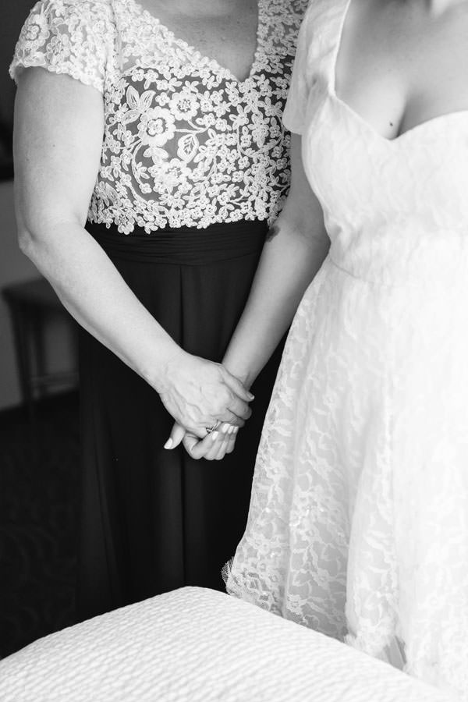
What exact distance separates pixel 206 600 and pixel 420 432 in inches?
14.7

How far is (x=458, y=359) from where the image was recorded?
1235 mm

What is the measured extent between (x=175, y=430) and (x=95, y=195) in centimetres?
45

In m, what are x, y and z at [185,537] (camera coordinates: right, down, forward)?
(-0.10, 0.37, 1.79)

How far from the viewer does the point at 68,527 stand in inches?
120

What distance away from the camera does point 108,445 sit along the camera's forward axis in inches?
72.1

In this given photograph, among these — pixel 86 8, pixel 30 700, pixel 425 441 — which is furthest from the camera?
pixel 86 8

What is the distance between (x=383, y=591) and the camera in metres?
1.31

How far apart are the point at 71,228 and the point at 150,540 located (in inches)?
26.4

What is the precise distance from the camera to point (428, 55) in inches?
48.6

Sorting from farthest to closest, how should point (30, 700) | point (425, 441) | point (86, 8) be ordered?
point (86, 8), point (425, 441), point (30, 700)

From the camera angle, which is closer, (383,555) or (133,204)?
(383,555)

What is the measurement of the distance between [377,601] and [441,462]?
0.23 metres

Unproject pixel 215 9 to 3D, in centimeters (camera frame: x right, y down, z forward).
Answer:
(-3, -61, 163)

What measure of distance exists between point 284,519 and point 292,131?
64cm

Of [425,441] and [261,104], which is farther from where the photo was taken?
[261,104]

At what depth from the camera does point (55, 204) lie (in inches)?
59.5

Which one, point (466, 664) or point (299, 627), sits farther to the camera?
point (466, 664)

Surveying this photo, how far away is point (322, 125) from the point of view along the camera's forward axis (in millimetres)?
1286

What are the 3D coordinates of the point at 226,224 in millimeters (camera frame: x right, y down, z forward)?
(-14, -231, 1656)

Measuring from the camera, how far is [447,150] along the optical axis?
116 cm

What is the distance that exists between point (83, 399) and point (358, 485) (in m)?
0.73

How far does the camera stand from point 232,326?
5.66ft
